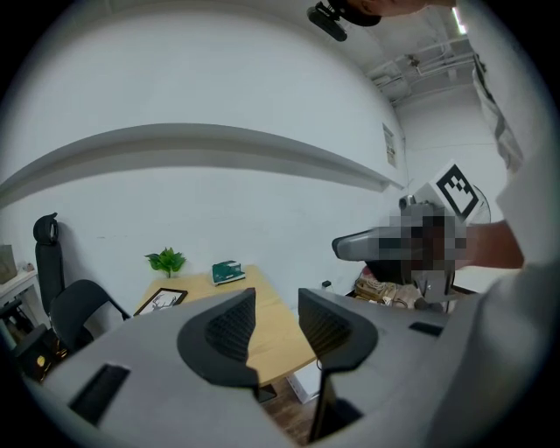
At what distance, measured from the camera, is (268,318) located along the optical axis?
410mm

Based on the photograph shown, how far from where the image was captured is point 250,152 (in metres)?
0.729

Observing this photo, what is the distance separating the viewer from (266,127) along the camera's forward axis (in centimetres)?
59.2

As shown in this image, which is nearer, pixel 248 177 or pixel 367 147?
pixel 248 177

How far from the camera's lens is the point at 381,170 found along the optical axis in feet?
3.969

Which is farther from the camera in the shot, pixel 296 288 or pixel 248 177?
pixel 296 288

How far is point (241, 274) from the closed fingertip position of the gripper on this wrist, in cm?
61.8

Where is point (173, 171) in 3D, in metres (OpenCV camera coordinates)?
(-0.554, -0.269, 0.549)

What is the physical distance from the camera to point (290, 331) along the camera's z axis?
355 mm

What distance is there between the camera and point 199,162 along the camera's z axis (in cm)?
60.7

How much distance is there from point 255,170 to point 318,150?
45.1 centimetres

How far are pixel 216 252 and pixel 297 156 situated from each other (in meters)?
0.828

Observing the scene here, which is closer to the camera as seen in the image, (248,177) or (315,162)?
(248,177)

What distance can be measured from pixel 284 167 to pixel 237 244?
0.583 metres

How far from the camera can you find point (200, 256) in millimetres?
665

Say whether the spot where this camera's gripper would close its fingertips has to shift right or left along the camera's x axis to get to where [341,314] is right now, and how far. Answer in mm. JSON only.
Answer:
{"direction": "right", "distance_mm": 28}

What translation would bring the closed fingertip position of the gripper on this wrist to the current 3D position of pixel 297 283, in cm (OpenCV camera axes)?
(12.5, 43.8, 90.5)

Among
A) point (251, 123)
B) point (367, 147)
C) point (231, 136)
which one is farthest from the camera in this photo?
point (367, 147)

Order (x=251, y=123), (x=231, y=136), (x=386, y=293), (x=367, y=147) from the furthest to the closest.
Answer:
1. (x=386, y=293)
2. (x=367, y=147)
3. (x=231, y=136)
4. (x=251, y=123)

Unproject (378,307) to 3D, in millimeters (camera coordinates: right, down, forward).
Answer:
(59, 51, 61)

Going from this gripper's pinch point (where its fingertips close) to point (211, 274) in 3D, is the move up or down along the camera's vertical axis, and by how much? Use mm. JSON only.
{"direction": "down", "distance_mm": 198}

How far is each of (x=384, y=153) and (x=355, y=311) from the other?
1.926 m

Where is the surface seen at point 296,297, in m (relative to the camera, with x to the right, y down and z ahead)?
(0.131, 0.623, 1.032)

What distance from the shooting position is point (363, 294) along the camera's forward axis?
1.276 meters

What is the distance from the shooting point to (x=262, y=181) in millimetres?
789

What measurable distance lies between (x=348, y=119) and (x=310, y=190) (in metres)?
0.755

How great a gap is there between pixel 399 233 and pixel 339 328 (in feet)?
0.329
